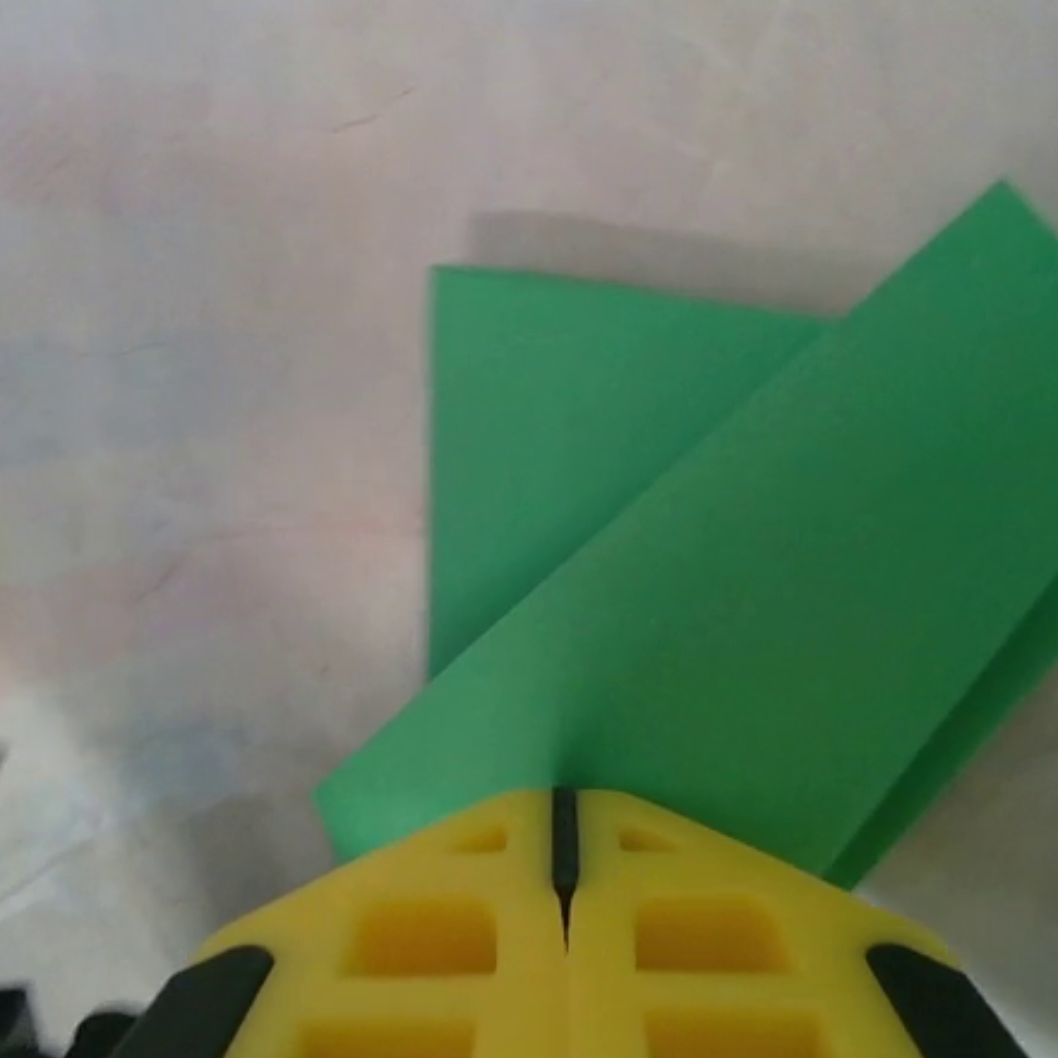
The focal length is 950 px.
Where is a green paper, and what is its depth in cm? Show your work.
Position in the image: (759, 641)
Edge pixels: (651, 487), (903, 767)
Apparent size = sqrt((903 - 651)^2 + (767 - 487)^2) = 377 px
Real size: about 3.3 cm
Depth = focal length * real size / apparent size = 950 * 3.3 / 377 = 8.3 cm
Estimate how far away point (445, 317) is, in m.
0.111
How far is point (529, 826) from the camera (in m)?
0.082
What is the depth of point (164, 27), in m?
0.143
